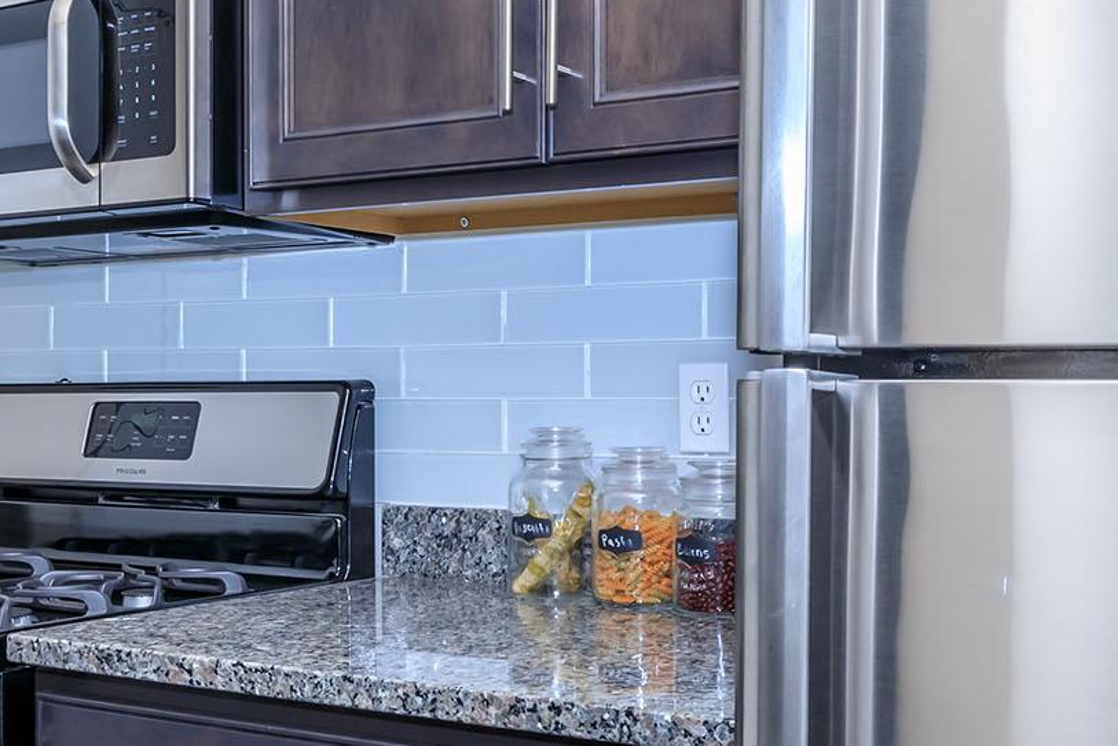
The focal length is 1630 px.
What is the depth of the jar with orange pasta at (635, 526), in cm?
196.9
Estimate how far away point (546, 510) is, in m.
2.146
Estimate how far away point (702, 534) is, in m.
1.936
